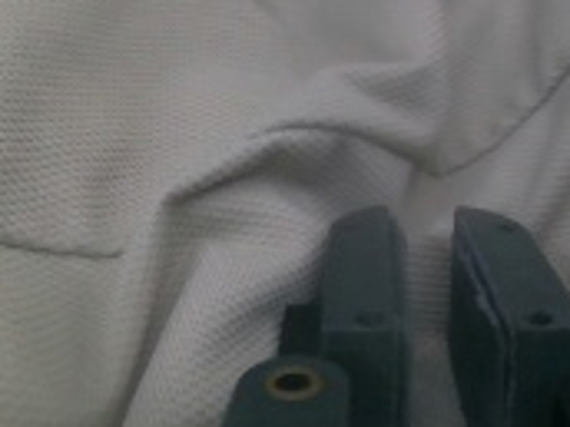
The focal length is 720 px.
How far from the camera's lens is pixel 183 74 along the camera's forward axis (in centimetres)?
12.9

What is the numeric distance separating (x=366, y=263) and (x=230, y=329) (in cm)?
1.9

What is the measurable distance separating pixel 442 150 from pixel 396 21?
2.7cm

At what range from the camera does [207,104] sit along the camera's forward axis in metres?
0.125

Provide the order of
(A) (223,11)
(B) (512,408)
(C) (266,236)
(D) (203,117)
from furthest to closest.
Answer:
(A) (223,11) → (D) (203,117) → (C) (266,236) → (B) (512,408)

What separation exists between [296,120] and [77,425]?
53mm

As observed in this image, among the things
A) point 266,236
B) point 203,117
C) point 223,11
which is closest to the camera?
point 266,236

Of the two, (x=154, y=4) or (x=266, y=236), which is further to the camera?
(x=154, y=4)

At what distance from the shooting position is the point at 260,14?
14.8 cm

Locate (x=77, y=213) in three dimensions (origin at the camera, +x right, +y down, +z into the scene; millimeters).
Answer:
(-28, 0, 103)

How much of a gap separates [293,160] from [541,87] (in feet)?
0.155

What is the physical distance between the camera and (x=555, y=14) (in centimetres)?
12.7

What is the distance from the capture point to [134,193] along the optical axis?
0.110 m

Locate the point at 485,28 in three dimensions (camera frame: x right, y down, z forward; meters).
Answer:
(0.039, -0.036, 0.137)

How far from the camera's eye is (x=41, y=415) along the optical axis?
91 mm

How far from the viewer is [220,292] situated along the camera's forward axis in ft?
0.308

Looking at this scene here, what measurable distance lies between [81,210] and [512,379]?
0.206 ft

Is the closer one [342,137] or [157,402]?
[157,402]

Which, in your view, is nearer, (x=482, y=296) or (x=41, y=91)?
(x=482, y=296)

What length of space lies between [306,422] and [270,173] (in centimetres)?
5.2

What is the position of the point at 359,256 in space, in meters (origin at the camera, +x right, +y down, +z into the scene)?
(0.009, 0.005, 0.089)

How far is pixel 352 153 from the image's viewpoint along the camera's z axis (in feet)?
0.374

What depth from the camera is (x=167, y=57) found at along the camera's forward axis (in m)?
0.130
